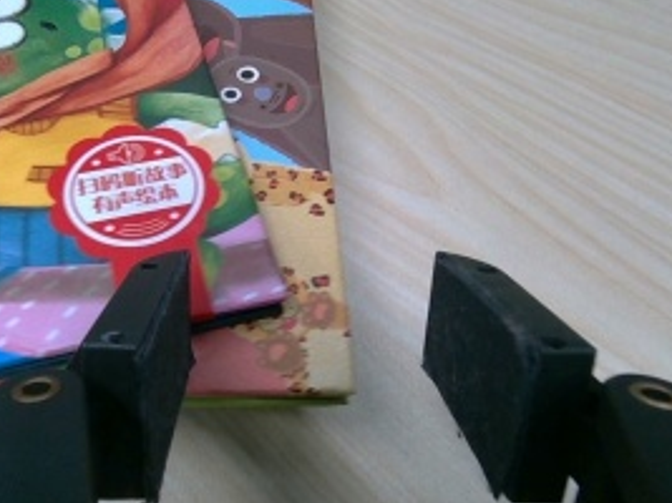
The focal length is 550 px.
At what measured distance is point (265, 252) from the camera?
4.45 inches

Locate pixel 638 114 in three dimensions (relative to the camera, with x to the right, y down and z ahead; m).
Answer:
(0.104, -0.048, 0.208)

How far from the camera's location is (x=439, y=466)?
0.13 metres

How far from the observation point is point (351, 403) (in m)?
0.14

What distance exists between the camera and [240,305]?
0.10 meters

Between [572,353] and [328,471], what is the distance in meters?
0.07

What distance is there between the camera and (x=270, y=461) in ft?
0.41

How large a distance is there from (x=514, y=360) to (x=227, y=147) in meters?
0.09

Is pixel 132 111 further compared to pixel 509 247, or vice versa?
pixel 509 247

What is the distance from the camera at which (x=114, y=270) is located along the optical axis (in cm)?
10.4

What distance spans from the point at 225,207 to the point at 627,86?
0.17 m

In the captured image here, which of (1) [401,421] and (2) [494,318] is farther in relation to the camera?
(1) [401,421]

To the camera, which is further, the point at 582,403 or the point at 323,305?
the point at 323,305

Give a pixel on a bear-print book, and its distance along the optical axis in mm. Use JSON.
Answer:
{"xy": [290, 202], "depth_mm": 134}

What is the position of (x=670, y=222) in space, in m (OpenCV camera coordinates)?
(0.101, -0.009, 0.184)

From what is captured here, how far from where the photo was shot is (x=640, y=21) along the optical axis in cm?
23.8

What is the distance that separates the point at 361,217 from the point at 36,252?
0.09m

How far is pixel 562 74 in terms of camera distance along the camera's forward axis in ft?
0.70
